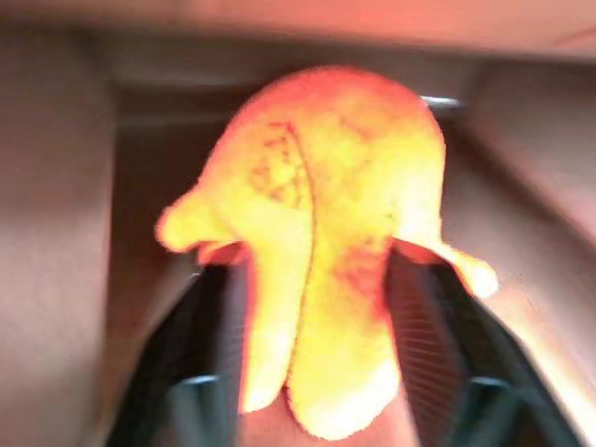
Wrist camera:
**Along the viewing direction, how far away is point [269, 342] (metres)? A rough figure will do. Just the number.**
0.10

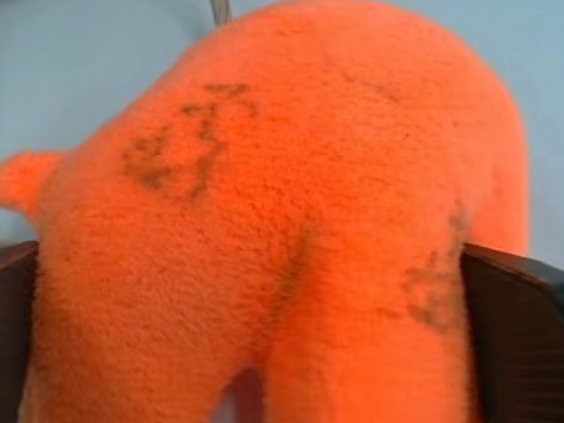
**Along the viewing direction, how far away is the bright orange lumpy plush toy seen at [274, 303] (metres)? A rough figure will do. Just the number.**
0.08

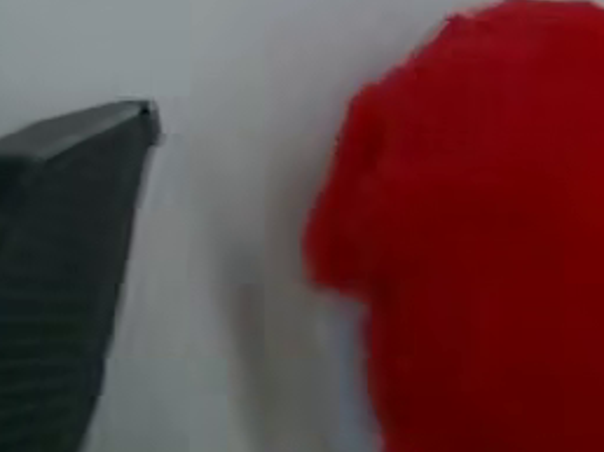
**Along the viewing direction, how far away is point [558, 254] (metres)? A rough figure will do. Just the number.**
0.08

